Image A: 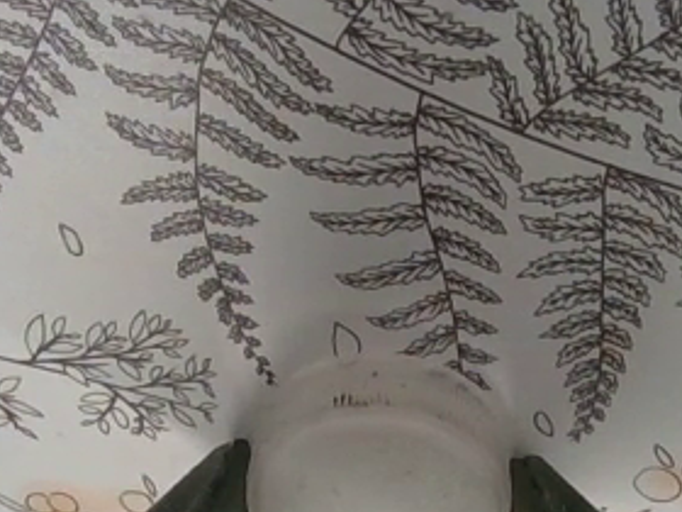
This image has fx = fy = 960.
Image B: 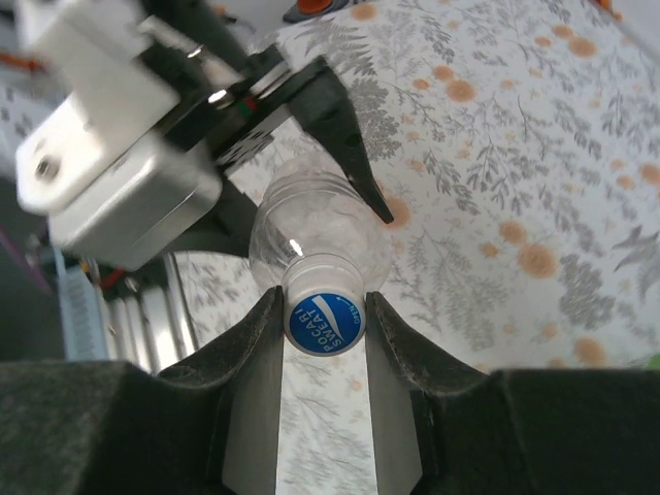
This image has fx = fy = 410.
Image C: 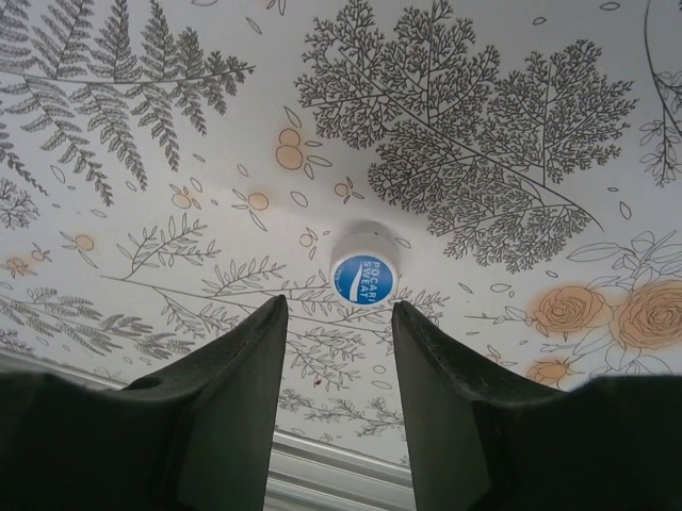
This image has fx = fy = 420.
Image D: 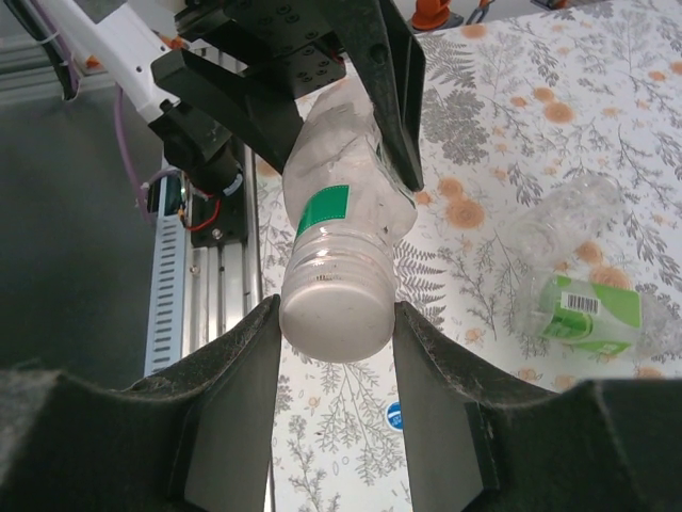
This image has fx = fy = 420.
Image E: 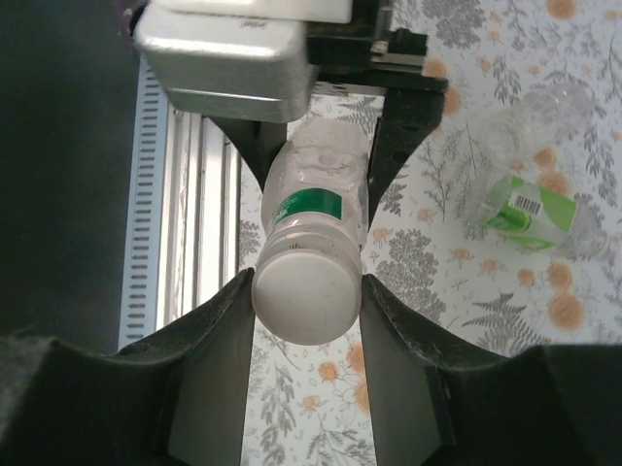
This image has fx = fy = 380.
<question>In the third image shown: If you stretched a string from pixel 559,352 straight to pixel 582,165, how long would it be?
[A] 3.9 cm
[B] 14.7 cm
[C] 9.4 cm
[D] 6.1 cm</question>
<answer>C</answer>
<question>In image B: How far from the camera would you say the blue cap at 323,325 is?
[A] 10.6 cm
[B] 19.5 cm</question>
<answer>A</answer>
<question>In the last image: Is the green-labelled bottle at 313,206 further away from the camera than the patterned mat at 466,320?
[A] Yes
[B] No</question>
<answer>B</answer>
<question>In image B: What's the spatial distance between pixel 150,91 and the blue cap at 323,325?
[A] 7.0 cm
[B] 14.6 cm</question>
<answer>A</answer>
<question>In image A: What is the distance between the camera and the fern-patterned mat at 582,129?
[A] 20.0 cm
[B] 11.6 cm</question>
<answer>B</answer>
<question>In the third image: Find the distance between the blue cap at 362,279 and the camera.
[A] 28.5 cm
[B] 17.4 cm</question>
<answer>B</answer>
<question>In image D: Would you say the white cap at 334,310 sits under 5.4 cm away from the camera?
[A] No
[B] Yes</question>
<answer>A</answer>
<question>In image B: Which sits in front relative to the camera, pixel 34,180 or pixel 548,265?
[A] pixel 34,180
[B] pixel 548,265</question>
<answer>A</answer>
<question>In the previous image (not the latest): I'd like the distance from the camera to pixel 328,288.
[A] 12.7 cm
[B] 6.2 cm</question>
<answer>A</answer>
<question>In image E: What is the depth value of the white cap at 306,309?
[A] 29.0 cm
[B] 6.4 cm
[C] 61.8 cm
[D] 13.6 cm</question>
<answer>D</answer>
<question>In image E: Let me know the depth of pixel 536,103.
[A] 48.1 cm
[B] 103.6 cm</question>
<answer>A</answer>
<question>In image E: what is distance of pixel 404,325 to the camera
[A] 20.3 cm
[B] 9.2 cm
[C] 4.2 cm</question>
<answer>B</answer>
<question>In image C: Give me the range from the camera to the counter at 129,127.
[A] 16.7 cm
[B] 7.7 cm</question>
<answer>A</answer>
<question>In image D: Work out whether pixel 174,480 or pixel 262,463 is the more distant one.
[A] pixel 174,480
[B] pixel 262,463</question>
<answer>B</answer>
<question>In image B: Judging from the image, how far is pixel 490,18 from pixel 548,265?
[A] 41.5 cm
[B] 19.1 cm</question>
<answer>A</answer>
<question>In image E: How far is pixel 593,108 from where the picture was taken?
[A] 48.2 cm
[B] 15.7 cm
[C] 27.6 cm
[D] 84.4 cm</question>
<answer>A</answer>
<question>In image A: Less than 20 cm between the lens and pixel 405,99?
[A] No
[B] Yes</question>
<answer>B</answer>
